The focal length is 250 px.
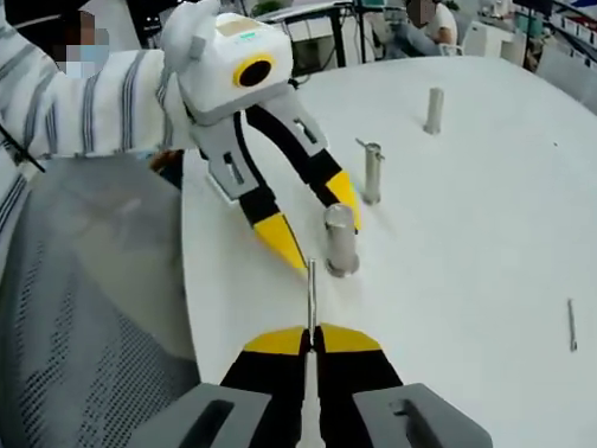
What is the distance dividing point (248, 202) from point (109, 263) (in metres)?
0.146

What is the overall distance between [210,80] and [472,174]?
0.921 ft

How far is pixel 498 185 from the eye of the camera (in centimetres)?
22.1

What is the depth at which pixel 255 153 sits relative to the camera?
33.6 centimetres

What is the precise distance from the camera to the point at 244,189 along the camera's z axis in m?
0.166

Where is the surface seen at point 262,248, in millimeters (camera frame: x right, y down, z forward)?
(-33, 22, 229)

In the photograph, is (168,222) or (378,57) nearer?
(168,222)

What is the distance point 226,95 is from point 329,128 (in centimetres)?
23.3

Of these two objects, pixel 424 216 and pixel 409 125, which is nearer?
pixel 424 216

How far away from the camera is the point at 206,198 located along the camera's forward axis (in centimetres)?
29.2

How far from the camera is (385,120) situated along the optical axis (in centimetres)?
33.9

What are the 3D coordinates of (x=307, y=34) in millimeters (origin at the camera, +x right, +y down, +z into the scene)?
(62, -1539, 1628)

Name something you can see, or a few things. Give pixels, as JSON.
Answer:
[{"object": "cotter pin", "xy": [313, 295]}]

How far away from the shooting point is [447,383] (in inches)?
4.88

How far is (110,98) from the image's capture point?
6.68 inches

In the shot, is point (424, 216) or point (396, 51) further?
point (396, 51)

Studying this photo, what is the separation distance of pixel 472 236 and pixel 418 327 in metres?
0.103

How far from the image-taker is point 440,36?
4.538ft
